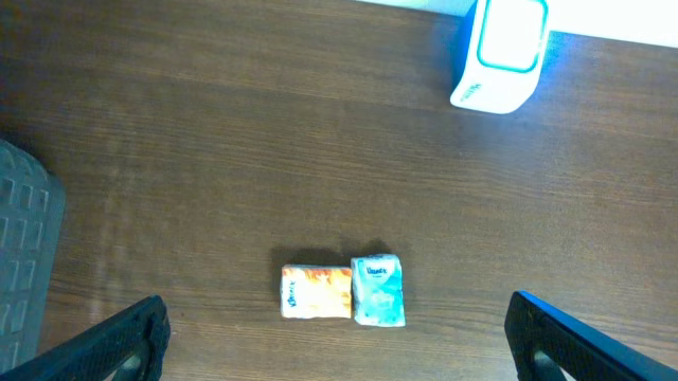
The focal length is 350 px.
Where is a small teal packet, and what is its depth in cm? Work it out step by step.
Position in the image: (377, 270)
Edge pixels: (375, 255), (380, 326)
Apparent size = sqrt((380 - 375)^2 + (326 - 255)^2) = 71 px
True size ≈ 7.3 cm
Depth = focal length * true size / apparent size = 350 * 7.3 / 71 = 36.0 cm
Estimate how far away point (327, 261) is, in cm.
39.9
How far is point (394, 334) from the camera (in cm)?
38.9
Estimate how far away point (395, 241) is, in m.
0.411
